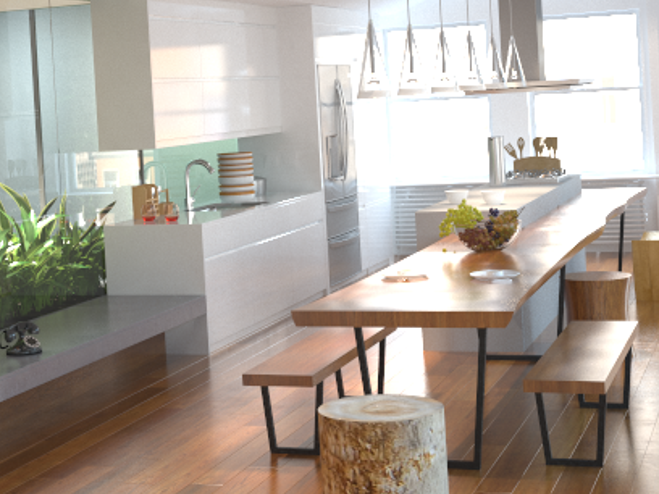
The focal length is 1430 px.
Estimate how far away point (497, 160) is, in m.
10.212
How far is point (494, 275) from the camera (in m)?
6.406
